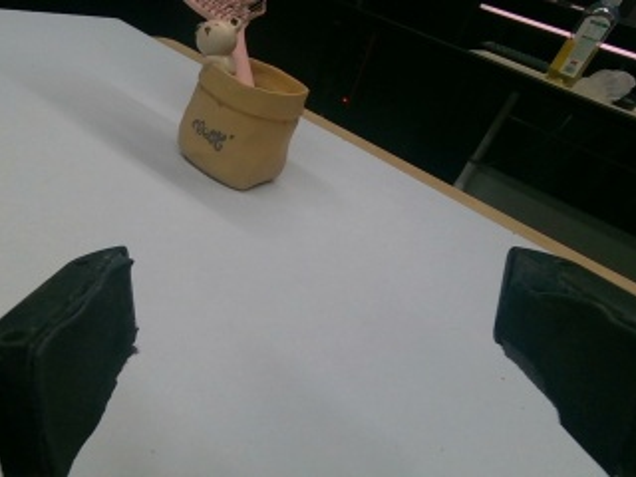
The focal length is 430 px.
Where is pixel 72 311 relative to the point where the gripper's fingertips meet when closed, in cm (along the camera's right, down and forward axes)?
(-3.6, 0.5, -4.9)

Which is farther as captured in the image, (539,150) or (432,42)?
(539,150)

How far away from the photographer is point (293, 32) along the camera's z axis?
1.79m

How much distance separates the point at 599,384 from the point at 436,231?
31.4cm

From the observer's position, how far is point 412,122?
1805 mm

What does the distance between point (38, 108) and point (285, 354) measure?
0.916ft

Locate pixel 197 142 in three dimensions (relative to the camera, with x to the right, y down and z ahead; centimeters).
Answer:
(-8.8, -7.1, 30.9)

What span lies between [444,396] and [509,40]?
153.0cm

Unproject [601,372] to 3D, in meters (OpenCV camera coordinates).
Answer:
(0.044, 0.021, 0.071)

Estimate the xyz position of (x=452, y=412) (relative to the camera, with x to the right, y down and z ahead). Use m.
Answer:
(0.064, 0.084, 0.215)

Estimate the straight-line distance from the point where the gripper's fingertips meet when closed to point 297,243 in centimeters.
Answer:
17.7

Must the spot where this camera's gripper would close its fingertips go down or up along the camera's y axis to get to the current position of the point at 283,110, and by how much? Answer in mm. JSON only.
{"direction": "up", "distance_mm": 93}

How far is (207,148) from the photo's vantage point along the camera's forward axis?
12.05 inches

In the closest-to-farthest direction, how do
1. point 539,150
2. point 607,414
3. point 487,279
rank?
point 607,414 → point 487,279 → point 539,150

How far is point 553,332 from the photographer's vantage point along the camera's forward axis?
0.260 feet

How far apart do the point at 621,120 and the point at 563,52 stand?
300mm

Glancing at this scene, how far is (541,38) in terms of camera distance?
55.78 inches

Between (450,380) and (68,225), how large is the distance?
22.1cm

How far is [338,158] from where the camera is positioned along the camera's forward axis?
0.45 meters

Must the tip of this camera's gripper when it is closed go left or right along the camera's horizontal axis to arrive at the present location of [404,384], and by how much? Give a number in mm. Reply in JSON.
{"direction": "right", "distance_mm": 44}

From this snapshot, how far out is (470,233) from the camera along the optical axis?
0.40 metres

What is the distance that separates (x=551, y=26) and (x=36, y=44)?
58.33 inches

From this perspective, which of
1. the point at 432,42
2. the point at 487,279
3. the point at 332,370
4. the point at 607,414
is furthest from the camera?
the point at 432,42

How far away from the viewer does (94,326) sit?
69 mm

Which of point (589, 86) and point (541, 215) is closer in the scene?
point (589, 86)

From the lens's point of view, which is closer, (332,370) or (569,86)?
(332,370)

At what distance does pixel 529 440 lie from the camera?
0.717ft
